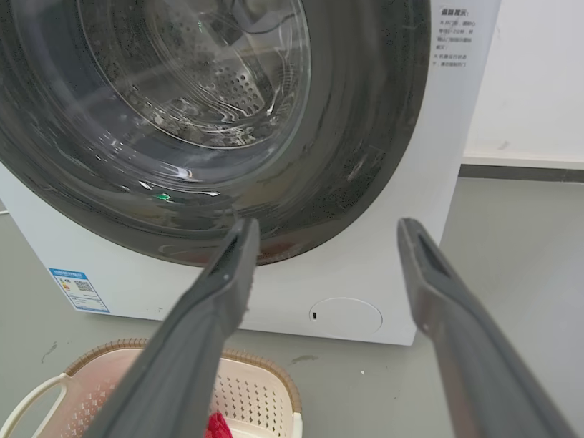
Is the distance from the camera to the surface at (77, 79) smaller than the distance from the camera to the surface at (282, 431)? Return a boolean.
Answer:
True
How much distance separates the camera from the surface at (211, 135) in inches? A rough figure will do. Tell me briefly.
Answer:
18 inches from the camera.
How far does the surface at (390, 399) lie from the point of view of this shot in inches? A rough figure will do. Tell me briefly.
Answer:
21 inches from the camera.
